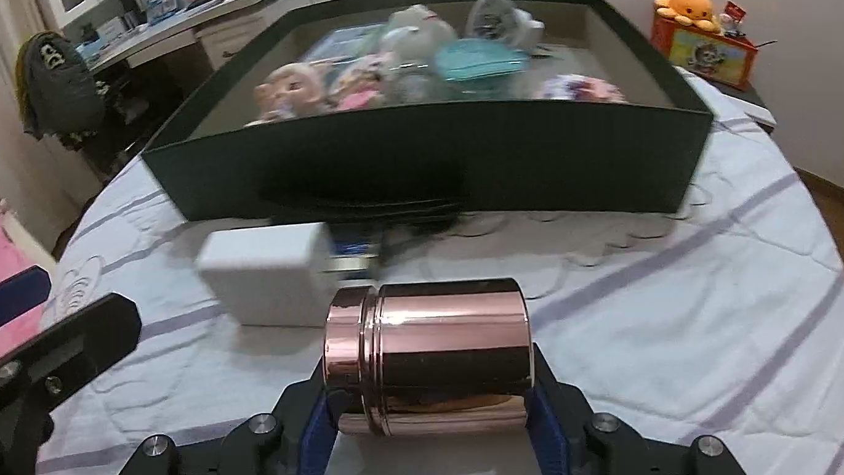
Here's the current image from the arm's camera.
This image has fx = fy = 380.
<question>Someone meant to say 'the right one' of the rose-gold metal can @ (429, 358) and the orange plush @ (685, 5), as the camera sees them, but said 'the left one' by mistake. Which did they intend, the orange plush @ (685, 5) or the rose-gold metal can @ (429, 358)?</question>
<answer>The orange plush</answer>
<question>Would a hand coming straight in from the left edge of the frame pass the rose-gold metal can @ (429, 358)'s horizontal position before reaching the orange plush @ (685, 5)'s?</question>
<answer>Yes</answer>
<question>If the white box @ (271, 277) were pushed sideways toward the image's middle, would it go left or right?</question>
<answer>Right</answer>
